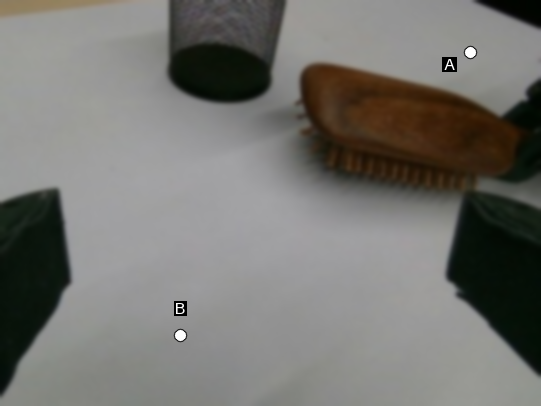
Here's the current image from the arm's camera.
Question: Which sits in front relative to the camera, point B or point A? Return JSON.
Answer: {"value": "point B"}

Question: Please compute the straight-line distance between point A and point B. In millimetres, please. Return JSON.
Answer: {"value_mm": 425}

